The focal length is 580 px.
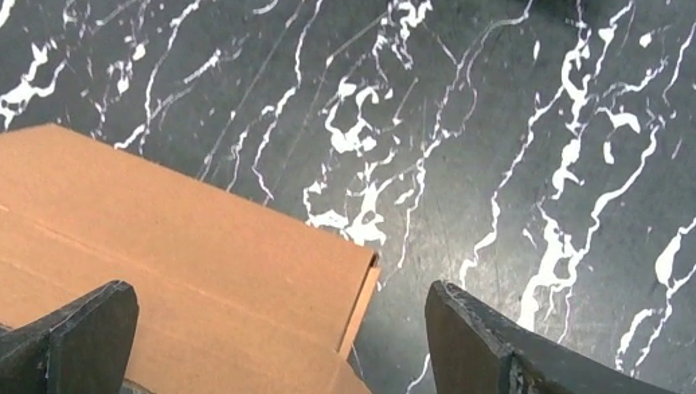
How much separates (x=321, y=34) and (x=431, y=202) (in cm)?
11.6

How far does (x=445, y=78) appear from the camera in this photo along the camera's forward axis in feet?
1.100

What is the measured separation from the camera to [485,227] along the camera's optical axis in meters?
0.321

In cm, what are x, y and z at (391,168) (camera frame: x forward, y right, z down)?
(32.7, 2.3, -1.5)

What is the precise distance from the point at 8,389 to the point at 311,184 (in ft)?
0.821

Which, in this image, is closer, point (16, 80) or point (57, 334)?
point (57, 334)

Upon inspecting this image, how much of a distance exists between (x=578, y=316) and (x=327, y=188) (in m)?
0.150

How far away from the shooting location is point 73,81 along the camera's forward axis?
33.9cm

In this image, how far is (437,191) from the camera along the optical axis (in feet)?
1.065

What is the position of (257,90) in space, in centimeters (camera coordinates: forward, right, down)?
(33.6, -5.3, -6.1)

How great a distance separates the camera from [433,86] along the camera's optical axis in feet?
1.098

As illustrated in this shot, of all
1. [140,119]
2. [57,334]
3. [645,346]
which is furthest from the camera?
[140,119]

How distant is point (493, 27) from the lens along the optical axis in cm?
34.0

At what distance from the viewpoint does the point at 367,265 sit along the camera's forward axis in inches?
10.33

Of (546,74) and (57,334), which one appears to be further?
(546,74)

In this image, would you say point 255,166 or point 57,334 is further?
point 255,166

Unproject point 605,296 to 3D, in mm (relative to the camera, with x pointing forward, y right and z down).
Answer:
(314, 135, 53)

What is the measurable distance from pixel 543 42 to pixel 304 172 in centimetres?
15.3

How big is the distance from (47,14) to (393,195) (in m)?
0.236

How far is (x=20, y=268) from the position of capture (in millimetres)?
168

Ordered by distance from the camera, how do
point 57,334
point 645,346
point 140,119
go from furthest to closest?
point 140,119 → point 645,346 → point 57,334

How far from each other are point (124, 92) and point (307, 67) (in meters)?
0.108

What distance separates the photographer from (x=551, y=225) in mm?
321
